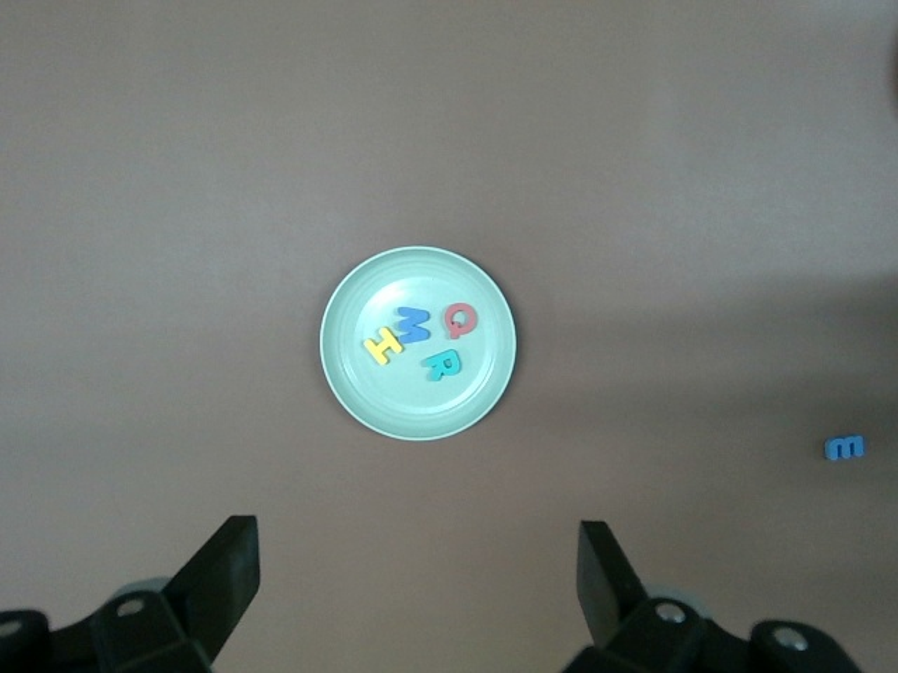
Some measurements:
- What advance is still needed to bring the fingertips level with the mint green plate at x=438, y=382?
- 41.2cm
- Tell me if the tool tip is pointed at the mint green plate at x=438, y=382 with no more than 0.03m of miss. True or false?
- True
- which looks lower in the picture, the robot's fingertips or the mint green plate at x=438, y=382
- The robot's fingertips
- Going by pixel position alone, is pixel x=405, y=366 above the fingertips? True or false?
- True
